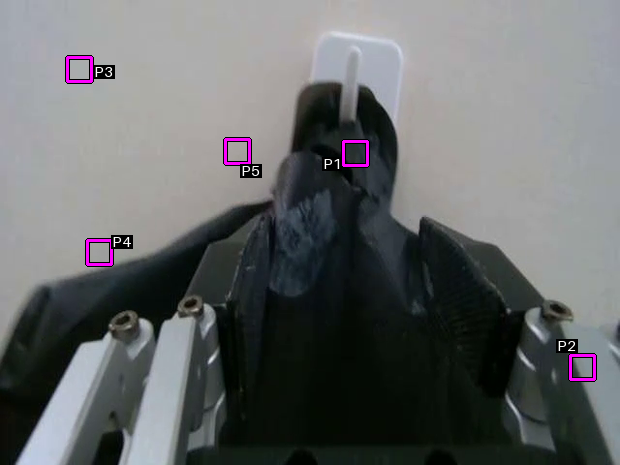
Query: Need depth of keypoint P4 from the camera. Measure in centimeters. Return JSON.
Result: {"answer_cm": 19.4}
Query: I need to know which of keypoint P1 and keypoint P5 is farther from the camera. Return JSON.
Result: {"answer": "keypoint P5"}
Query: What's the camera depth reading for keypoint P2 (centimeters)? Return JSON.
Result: {"answer_cm": 6.0}
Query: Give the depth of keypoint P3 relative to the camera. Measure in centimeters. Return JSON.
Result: {"answer_cm": 20.6}
